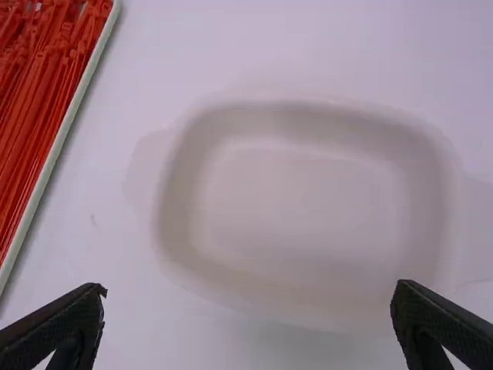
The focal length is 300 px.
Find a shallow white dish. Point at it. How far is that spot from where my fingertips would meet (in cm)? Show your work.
Where the fingertips would meet: pixel (249, 299), depth ~ 9.5 cm
Shallow white dish: pixel (298, 206), depth ~ 22.8 cm
Ahead = object depth - fingertip depth = 22.8 - 9.5 = 13.3 cm
Right of the fingertips ~ 3.8 cm
Down from the fingertips ~ -2.2 cm
Distance = sqrt(ahead**2 + right**2 + down**2) = sqrt(13.3**2 + 3.8**2 + (-2.2)**2) = 14.0 cm
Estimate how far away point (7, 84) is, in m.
0.296
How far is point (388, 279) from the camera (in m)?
0.200
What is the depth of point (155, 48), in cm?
29.8
